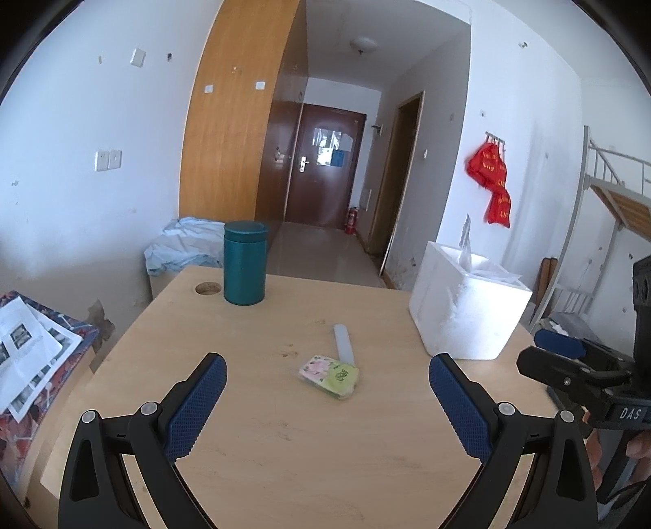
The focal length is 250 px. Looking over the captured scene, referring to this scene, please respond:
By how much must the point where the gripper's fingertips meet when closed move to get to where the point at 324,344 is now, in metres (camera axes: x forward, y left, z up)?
(0.269, 0.004, -0.064)

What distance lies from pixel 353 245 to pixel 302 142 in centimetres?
184.7

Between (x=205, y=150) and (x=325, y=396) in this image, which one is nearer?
(x=325, y=396)

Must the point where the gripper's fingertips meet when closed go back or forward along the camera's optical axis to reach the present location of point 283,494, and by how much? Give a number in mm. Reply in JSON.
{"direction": "forward", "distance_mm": 43}

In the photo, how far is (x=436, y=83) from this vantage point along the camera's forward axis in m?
1.526

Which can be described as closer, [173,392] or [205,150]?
[173,392]

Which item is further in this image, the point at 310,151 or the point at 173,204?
the point at 310,151

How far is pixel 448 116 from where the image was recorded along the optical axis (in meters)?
1.424

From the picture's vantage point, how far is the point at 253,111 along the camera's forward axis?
1.270 meters

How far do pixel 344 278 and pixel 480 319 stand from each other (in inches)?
82.65

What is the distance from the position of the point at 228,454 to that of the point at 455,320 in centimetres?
36.9

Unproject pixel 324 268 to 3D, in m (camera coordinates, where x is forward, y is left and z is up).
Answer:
(2.583, 0.028, 0.150)

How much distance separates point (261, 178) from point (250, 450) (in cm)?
164.8

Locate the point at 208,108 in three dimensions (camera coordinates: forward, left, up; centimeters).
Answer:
(121.3, 78.4, 115.2)

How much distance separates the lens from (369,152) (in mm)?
3609

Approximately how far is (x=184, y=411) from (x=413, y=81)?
10.308 feet

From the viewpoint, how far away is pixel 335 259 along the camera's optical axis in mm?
2882

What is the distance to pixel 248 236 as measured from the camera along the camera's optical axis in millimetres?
406

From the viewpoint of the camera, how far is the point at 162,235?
130.8cm

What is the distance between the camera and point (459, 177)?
56.65 inches

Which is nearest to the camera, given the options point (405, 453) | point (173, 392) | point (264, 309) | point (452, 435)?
point (173, 392)

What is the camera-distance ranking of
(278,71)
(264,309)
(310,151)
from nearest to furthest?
(264,309), (278,71), (310,151)

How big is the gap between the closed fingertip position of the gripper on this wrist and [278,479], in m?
0.176

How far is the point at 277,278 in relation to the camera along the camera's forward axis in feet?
1.904

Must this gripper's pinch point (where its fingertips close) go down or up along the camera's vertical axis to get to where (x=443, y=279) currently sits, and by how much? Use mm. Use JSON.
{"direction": "up", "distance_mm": 42}

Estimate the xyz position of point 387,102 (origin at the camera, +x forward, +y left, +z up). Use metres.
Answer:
(2.822, -0.867, 2.580)

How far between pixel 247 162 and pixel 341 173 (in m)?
2.664
